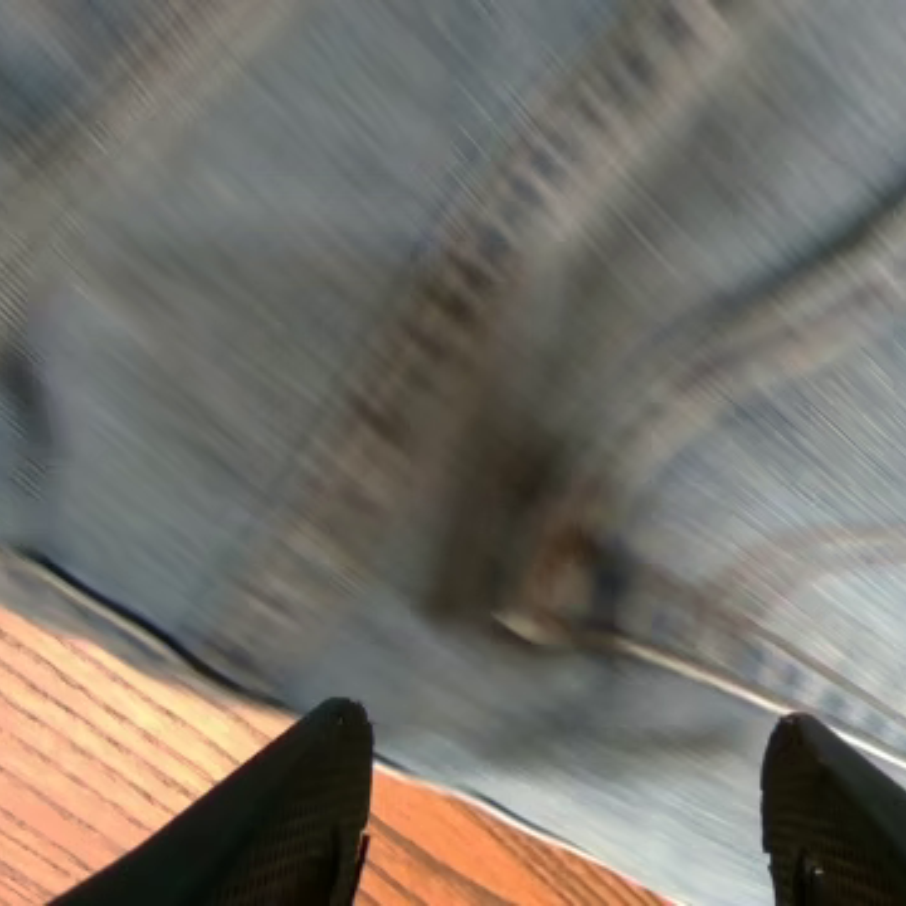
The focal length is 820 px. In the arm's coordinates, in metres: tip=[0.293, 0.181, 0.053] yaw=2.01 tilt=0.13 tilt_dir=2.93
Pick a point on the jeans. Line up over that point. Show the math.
Jeans: pixel (597, 378)
Going straight down, the gripper lands at: (542, 523)
Gap right in the image: about 0.010 m
Gap up in the image: about 0.028 m
Image right, in the arm's axes = (cos(yaw), sin(yaw)) = (cos(2.01), sin(2.01)) = (-0.425, 0.905)
Image up, in the arm's axes = (-sin(yaw), cos(yaw)) = (-0.905, -0.425)
Move = gap right * image right + gap up * image up = 0.010 * (-0.425, 0.905) + 0.028 * (-0.905, -0.425) = (-0.030, -0.003) m
Goal = tip + move = (0.293, 0.181) + (-0.030, -0.003) = (0.263, 0.178) m
Distance to move = sqrt((-0.030)^2 + (-0.003)^2) = 0.030 m
Lined up already (within 0.02 m)? 0.030 >= 0.02, so no
